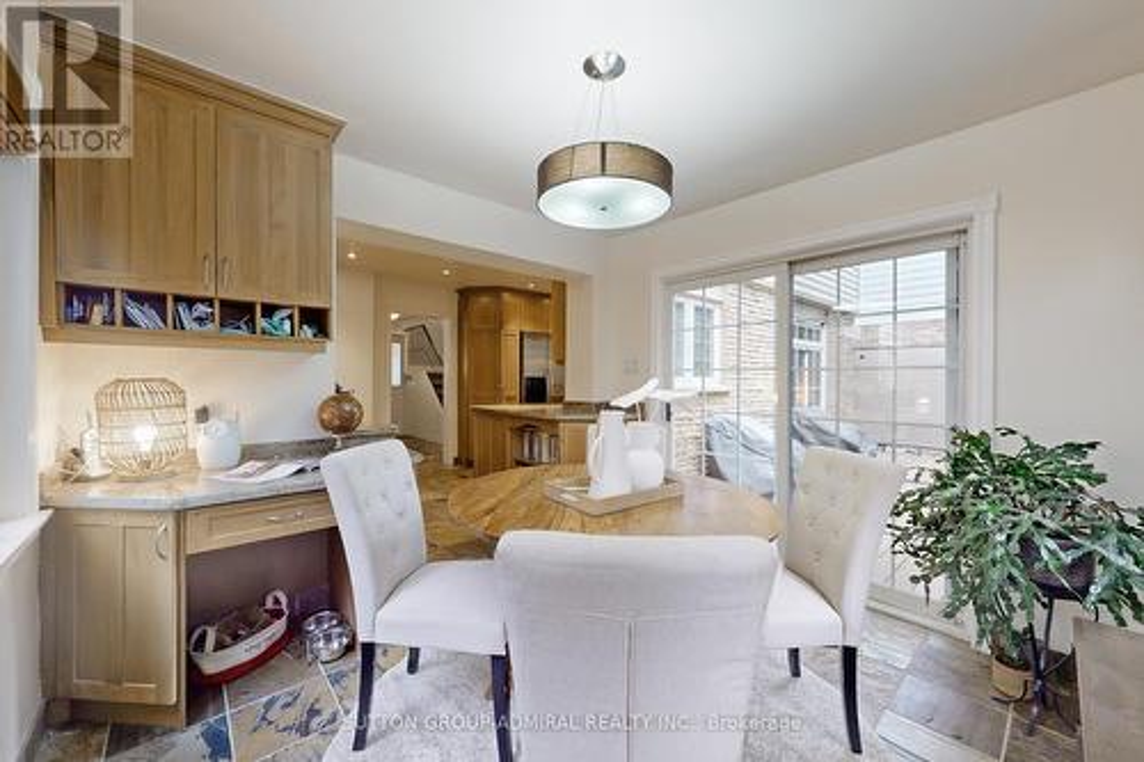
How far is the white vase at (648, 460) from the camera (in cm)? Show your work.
Endpoints: (644, 421), (648, 490)
Real size: about 26.5 cm
Size in the image = sqrt((648 - 644)^2 + (490 - 421)^2) = 69 px
Focal length: about 470 px
Depth = focal length * real size / size in the image = 470 * 26.5 / 69 = 180.5 cm
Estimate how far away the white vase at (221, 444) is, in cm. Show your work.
Endpoints: (218, 418), (218, 471)
Real size: about 22.6 cm
Size in the image = 471 - 418 = 53 px
Depth = focal length * real size / size in the image = 470 * 22.6 / 53 = 200.4 cm
